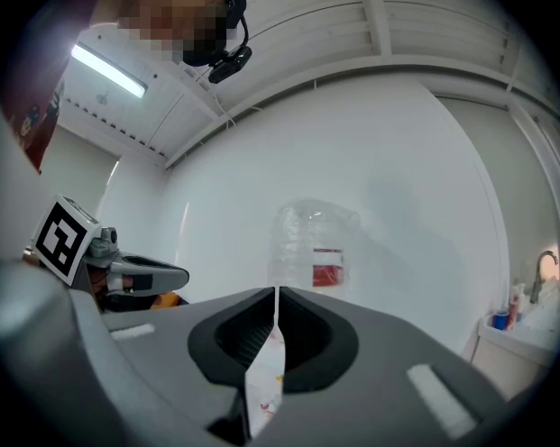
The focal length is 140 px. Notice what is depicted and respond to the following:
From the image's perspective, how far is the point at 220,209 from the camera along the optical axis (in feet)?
4.054

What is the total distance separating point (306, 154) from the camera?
3.188ft

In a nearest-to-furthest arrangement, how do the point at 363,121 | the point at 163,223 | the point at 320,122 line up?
the point at 363,121 → the point at 320,122 → the point at 163,223

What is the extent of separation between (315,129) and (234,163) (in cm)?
90.5

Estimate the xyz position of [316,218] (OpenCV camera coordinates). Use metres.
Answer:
(0.128, -0.017, 0.465)

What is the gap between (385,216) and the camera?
0.614 m

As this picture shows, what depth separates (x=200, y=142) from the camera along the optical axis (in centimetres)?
221.5

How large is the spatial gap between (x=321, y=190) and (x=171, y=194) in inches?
104.42

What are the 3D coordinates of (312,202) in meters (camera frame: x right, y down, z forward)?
(0.118, -0.077, 0.488)

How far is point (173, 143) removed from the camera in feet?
7.718

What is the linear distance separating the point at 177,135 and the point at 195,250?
2649 millimetres

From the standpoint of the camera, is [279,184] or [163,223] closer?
[279,184]

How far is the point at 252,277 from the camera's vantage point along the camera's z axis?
85.1 cm

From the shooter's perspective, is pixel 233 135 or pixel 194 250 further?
pixel 233 135

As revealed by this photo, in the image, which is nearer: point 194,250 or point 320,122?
point 320,122

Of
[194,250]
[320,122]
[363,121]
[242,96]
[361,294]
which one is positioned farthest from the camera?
[242,96]

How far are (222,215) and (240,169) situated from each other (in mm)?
499

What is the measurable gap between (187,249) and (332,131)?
1.804 m

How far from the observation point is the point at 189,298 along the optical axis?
1075mm

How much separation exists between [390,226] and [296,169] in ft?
2.335

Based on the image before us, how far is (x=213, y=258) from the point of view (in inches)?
42.57

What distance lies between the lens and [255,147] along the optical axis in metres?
1.305

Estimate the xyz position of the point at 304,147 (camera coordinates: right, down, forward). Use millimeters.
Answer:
(196, -608, 1001)
